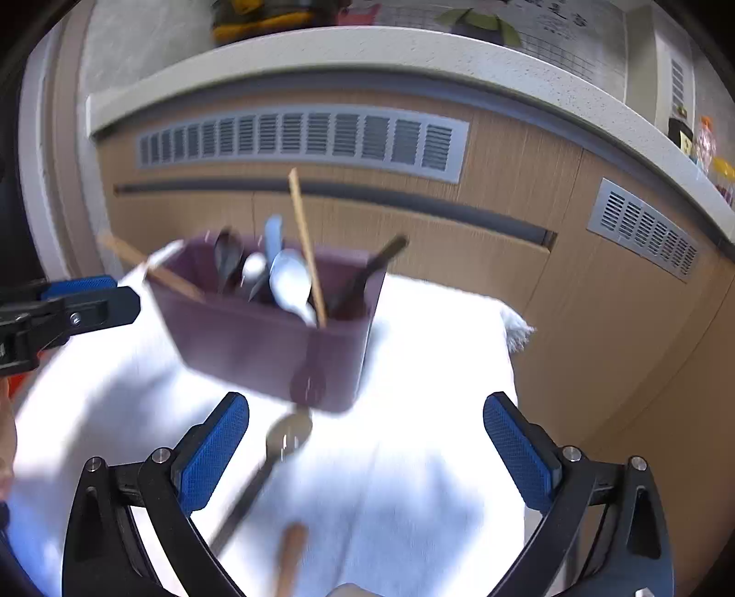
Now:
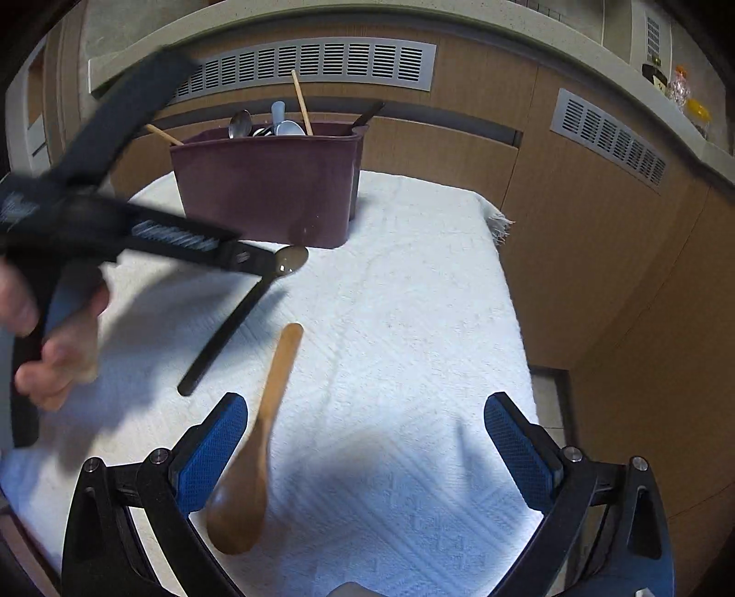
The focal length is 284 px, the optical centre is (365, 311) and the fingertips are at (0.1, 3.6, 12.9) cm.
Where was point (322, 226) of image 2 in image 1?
[328, 386]
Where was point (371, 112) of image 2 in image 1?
[388, 255]
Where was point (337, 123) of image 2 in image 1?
[348, 259]
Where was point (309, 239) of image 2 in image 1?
[314, 396]
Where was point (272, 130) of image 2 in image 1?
[266, 272]
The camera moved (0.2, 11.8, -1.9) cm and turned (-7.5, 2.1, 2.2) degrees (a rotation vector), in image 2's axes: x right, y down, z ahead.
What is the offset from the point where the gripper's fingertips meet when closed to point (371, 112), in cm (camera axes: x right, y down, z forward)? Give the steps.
Match in image 1: (388, 255)
Lens distortion: too large to triangulate
Estimated depth ≈ 21.7 cm
Right of the camera ≈ 0.6 cm
Down from the camera ≈ -18.6 cm
From the fingertips = (right, down, depth) - fingertips = (0.6, -18.6, 21.7) - (0.1, 3.6, 12.9) = (0.5, -22.2, 8.8) cm
Would the fingertips close on that exact spot? no
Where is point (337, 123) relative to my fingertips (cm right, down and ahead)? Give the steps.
Match in image 1: (348, 259)
Lens distortion: too large to triangulate
Estimated depth ≈ 23.1 cm
Right of the camera ≈ -2.7 cm
Down from the camera ≈ -18.3 cm
From the fingertips = (right, down, depth) - fingertips = (-2.7, -18.3, 23.1) - (0.1, 3.6, 12.9) = (-2.8, -21.9, 10.2) cm
Would the fingertips close on that exact spot? no
